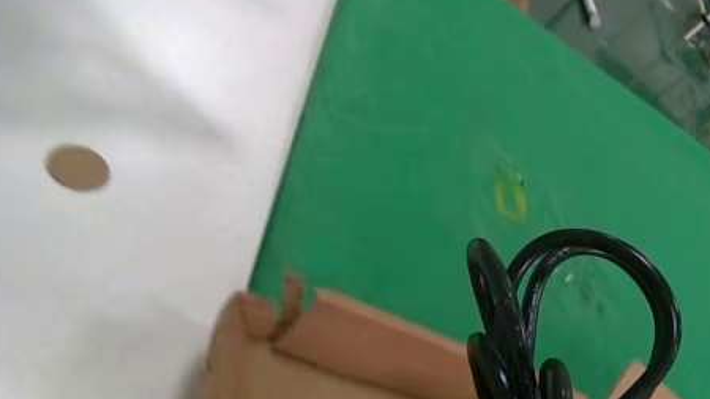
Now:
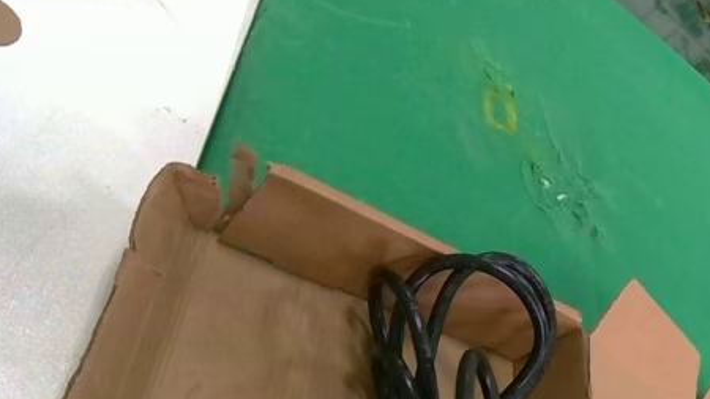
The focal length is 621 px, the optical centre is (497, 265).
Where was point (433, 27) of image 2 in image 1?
[449, 129]
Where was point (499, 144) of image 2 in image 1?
[511, 233]
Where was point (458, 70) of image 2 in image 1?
[472, 167]
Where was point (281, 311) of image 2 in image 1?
out of view
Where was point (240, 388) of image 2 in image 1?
out of view
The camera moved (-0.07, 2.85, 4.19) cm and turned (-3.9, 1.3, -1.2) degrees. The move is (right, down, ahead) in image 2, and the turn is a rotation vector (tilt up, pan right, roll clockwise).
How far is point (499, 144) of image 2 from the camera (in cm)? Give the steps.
In image 1: (511, 233)
Lens distortion: small
Corrected for the turn = (511, 233) rotated by (3.9, -1.3, 1.2) degrees = (498, 191)
Shift in y = 191 - 144 = 47 px
Pixels from centre = 191 - 265 = -74 px
Depth = (focal length * move down - pixels from centre * move ahead) / shift = (621 * 2.85 - (-74) * 4.19) / 47 = (1769.85 - (-310.06)) / 47 = 2079.91 / 47 = 44.3 cm
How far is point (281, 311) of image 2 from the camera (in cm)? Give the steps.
In image 1: out of view, so can't triangulate
Estimated depth: about 26.7 cm
